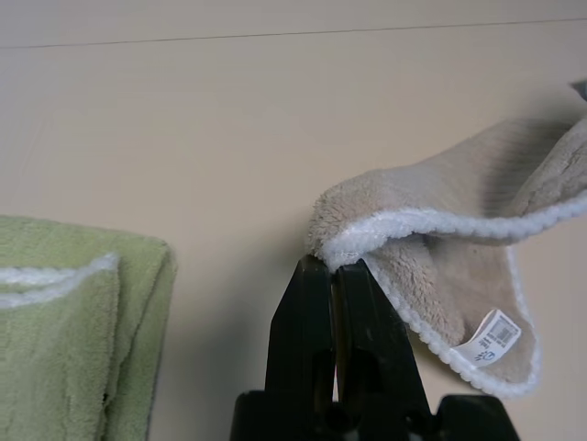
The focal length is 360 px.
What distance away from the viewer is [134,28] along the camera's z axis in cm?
36.3

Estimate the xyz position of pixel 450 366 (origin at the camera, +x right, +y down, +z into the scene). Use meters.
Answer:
(0.085, 0.077, 0.193)

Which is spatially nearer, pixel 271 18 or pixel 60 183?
pixel 60 183

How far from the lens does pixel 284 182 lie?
0.940ft

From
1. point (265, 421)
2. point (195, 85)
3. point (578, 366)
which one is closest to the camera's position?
point (265, 421)

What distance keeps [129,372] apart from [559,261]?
0.309 metres

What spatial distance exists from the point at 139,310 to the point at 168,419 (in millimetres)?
58

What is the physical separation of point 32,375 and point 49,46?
31.0cm

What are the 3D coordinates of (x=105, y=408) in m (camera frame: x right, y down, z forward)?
(-0.088, 0.087, 0.169)

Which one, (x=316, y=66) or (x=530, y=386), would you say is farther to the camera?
(x=316, y=66)

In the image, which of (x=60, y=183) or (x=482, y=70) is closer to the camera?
(x=60, y=183)

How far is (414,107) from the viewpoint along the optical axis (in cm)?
37.0

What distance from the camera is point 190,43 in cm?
36.4

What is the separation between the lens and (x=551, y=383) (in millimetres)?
229

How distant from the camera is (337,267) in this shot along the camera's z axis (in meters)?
0.108

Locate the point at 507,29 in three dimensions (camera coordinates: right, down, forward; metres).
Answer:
(0.303, -0.272, 0.507)

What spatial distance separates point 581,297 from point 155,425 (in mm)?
298

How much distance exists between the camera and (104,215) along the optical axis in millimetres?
244

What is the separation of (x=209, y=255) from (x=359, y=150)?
16.4 cm

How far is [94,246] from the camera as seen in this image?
194 millimetres

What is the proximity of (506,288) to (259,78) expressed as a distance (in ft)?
0.911

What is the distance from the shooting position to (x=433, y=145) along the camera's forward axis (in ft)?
1.120

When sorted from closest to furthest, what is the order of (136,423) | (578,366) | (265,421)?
(265,421) → (136,423) → (578,366)
